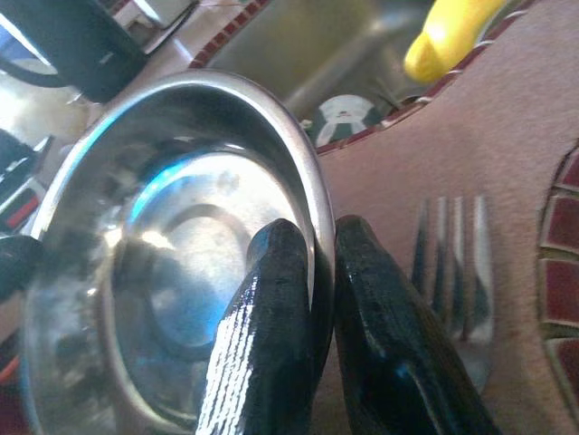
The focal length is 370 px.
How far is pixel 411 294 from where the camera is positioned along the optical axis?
0.216 ft

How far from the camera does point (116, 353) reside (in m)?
0.154

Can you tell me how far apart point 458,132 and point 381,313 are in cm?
9.3

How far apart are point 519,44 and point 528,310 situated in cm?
10.6

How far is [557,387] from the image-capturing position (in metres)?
0.077

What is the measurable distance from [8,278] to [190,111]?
0.315ft

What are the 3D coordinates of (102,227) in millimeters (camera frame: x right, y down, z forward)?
(-86, 7, 168)

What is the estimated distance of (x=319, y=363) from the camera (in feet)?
0.242

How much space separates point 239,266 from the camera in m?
0.138

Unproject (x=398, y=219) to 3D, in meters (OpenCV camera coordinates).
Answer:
(0.036, 0.002, 0.119)

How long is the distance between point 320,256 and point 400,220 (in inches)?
1.86

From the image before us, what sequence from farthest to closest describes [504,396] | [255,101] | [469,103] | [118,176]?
[118,176] > [469,103] > [255,101] > [504,396]

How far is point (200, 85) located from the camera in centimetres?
12.2

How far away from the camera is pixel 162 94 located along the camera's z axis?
0.134 m

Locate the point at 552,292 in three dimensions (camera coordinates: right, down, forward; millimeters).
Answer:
(64, 19, 88)

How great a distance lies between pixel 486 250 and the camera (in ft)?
0.322

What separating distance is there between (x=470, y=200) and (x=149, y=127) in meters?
0.123

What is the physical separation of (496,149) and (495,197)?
0.019 meters

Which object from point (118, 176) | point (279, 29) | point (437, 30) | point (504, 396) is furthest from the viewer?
point (279, 29)

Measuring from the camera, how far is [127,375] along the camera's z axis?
0.487 feet

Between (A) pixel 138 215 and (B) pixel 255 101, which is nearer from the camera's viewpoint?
(B) pixel 255 101

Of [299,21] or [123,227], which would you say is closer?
[123,227]

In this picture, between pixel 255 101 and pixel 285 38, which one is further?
pixel 285 38
